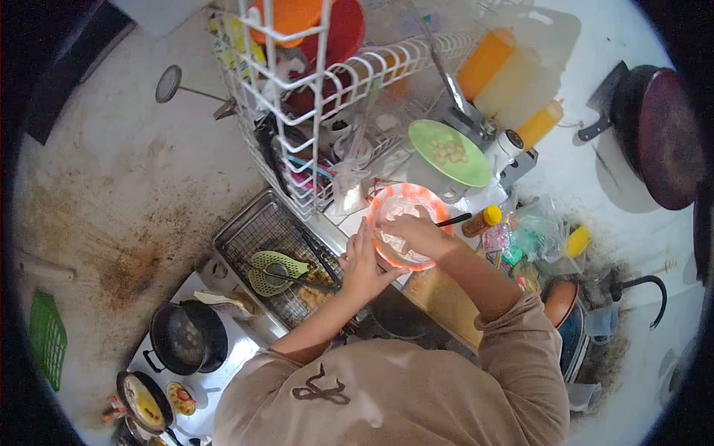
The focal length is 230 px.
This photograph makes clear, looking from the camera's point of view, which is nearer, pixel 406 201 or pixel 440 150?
pixel 440 150

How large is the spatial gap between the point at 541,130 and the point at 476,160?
0.199 metres

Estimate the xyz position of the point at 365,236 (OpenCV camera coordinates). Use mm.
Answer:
(5, 13, 414)

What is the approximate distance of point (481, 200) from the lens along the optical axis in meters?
0.517

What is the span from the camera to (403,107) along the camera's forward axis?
1.846 ft

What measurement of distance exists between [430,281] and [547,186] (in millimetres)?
482

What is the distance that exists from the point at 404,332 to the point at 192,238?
1037 mm

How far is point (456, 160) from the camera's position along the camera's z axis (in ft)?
1.436

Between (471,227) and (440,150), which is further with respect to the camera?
(471,227)

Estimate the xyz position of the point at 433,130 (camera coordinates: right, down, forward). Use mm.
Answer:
(160, -220, 458)

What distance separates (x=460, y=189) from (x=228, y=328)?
0.754 meters

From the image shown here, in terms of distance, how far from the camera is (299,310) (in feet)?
2.122

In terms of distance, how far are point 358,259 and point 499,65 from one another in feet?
1.726

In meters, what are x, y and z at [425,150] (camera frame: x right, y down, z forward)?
(0.121, -0.149, 0.408)

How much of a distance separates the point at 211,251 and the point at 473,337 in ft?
2.623

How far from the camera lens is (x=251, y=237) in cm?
68.1

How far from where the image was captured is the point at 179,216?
1.406ft

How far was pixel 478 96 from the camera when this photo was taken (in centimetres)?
43.3

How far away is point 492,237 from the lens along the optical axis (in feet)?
1.759

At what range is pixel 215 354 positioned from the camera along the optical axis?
0.479 meters
